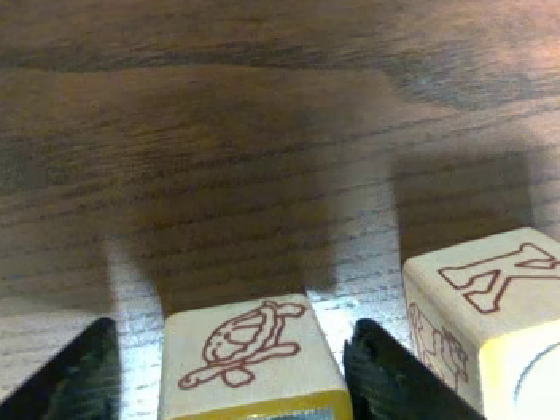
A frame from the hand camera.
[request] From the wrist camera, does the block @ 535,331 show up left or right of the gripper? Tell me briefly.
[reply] It's right for the block @ 535,331.
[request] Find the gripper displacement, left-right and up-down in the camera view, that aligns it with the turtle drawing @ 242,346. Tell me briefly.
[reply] About 3 mm to the right and 4 mm up.
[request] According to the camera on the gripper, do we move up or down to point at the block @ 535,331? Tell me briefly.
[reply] Camera frame says up.
